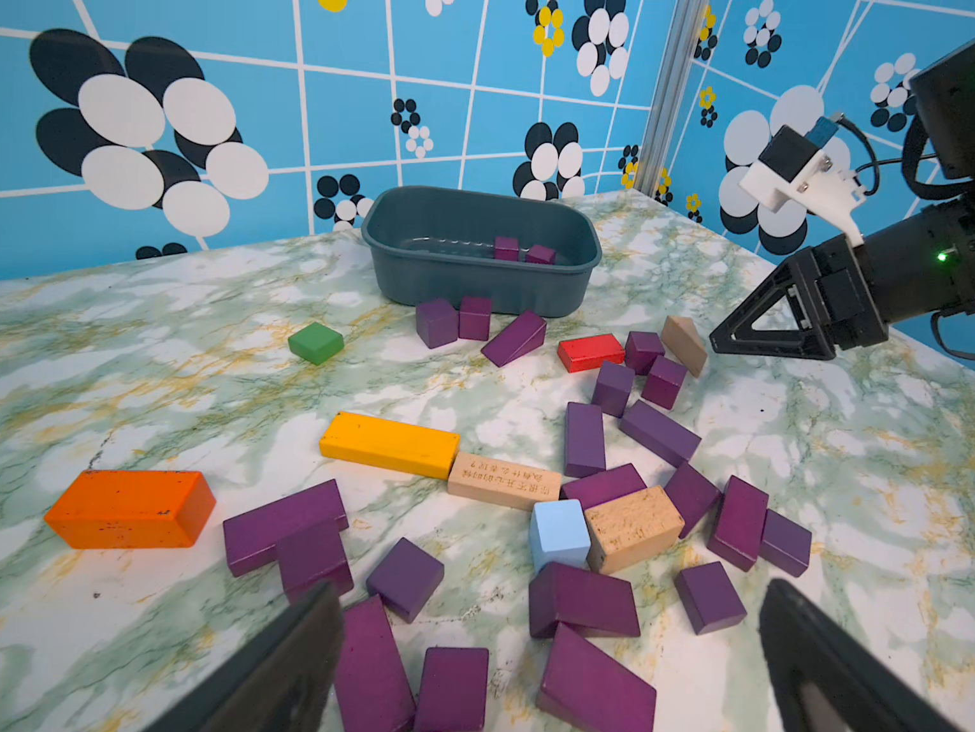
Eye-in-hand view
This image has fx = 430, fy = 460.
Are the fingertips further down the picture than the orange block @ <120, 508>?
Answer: Yes.
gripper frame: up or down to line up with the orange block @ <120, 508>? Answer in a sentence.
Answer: Move down.
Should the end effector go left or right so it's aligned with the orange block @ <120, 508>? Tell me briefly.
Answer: Left.
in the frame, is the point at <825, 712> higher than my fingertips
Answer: No.
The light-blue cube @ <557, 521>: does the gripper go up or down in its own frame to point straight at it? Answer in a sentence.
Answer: Move the gripper down.
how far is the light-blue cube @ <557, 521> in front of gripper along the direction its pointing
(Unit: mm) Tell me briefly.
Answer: 127 millimeters more.
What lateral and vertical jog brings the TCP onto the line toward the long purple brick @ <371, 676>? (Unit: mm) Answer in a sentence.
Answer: Move 81 millimeters left and 129 millimeters down.
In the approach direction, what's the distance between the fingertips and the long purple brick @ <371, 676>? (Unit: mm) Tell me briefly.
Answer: 55 millimeters ahead.
